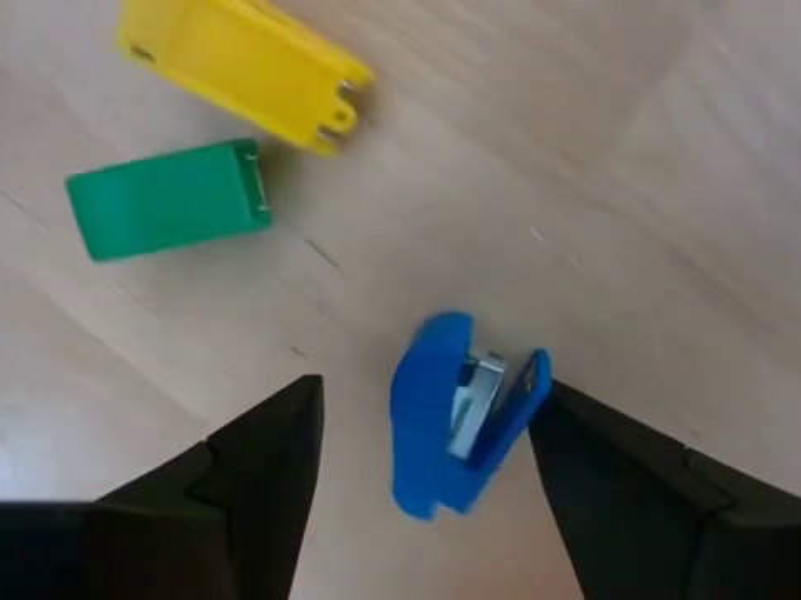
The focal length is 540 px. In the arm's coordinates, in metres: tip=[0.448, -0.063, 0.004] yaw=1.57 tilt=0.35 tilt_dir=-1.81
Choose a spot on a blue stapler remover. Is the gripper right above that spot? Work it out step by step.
Blue stapler remover: at (458, 424)
Going straight down, the gripper lands at: (425, 400)
Error right in the image ~ 0.007 m
Error up in the image ~ -0.002 m
Image right, in the arm's axes = (cos(yaw), sin(yaw)) = (cos(1.57), sin(1.57)) = (0.001, 1.000)
Image up, in the arm's axes = (-sin(yaw), cos(yaw)) = (-1.000, 0.001)
Move = error right * image right + error up * image up = 0.007 * (0.001, 1.000) + (-0.002) * (-1.000, 0.001) = (0.002, 0.007) m
Goal = tip + move = (0.448, -0.063) + (0.002, 0.007) = (0.450, -0.056) m
Distance to move = sqrt(0.002**2 + 0.007**2) = 0.007 m
Lined up (within 0.02 m)? 0.007 < 0.02, so yes
